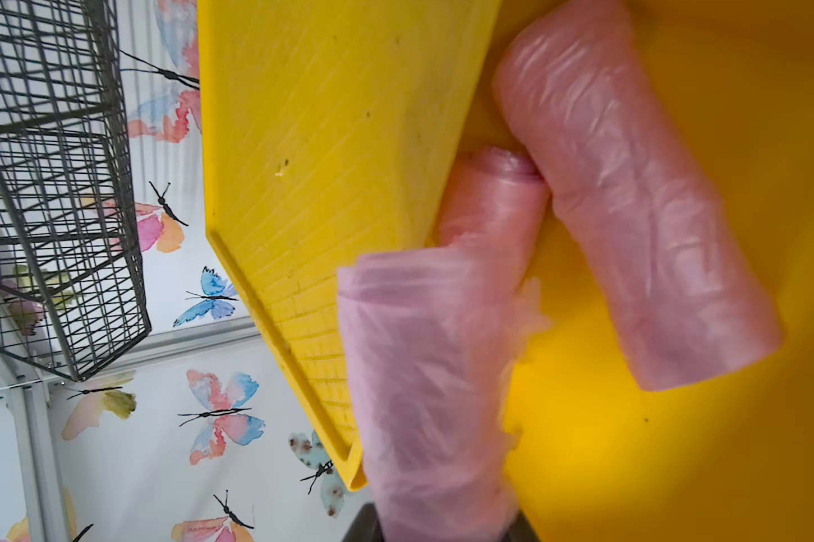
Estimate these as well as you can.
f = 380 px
Prompt: Tell me the distance between the camera and the pink roll seen at (638,201). Roughly is fine. Reply in plain English.
Response: 98 mm or so.

Prompt: What's the end-to-end length of the pink roll seen at (638,201)? Roughly is fine. Reply in plain English.
Response: 100 mm.

